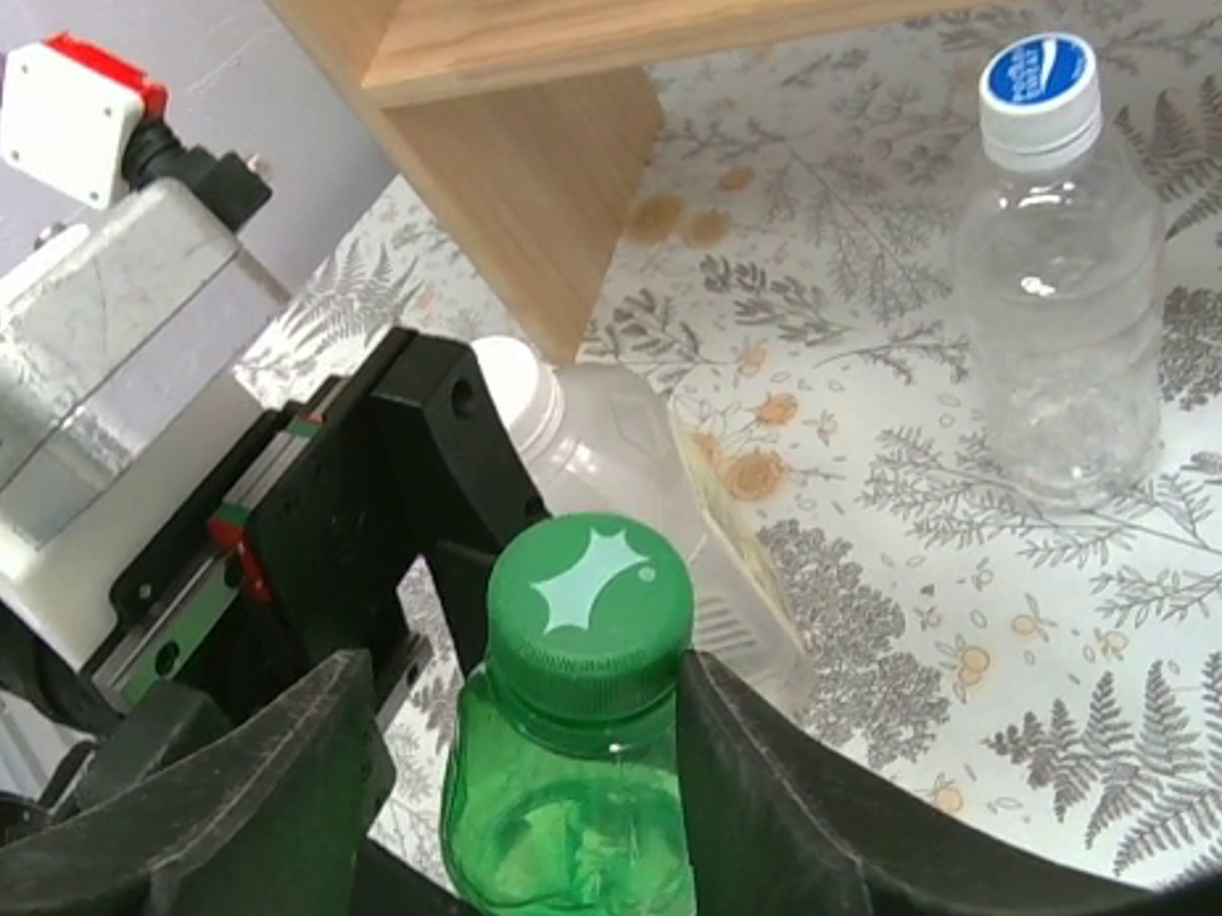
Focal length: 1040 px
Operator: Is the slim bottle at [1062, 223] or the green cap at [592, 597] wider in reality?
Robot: slim bottle
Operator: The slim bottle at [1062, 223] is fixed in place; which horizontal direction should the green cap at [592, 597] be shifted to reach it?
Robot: right
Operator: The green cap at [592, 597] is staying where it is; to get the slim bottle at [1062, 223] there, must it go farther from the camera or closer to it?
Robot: closer
